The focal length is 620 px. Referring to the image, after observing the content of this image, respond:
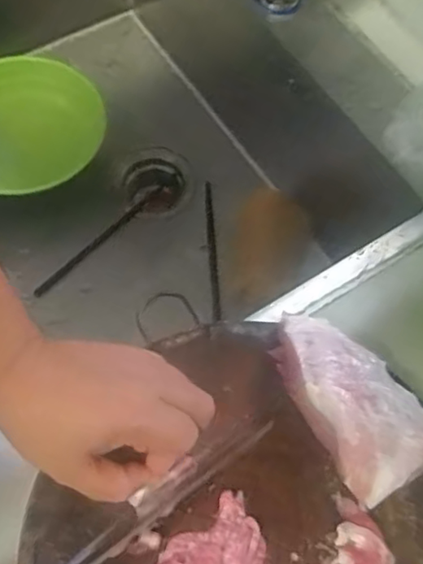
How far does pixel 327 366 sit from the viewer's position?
397 millimetres

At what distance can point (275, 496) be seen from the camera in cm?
39.7

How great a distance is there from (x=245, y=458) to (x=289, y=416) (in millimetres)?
40

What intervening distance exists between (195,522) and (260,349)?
4.75 inches

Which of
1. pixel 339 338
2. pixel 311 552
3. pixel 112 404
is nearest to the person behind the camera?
pixel 112 404

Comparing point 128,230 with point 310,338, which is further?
point 128,230

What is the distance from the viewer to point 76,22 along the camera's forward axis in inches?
34.96

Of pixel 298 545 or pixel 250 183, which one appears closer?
pixel 298 545

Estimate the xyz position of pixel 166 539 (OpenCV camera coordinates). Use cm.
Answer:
(-2.8, 15.8, 38.0)

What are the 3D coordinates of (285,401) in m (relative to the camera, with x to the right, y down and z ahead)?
(0.050, 0.081, 0.417)

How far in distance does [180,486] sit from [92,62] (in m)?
0.650

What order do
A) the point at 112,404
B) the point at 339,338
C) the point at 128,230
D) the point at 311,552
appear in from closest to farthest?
1. the point at 112,404
2. the point at 311,552
3. the point at 339,338
4. the point at 128,230

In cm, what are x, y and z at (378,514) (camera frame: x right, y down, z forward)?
(10.5, 14.7, 38.8)

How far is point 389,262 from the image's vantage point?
51.1 centimetres

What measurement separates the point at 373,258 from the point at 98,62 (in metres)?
0.535

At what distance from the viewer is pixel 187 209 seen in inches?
30.03

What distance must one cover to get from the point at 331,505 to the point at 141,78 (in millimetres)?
646

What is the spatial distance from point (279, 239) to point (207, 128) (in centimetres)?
20.3

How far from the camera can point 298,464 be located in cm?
40.4

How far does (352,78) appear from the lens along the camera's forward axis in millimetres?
582

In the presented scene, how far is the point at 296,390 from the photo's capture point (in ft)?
1.314

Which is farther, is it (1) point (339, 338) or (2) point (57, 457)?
(1) point (339, 338)

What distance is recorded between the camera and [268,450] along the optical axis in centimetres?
40.8
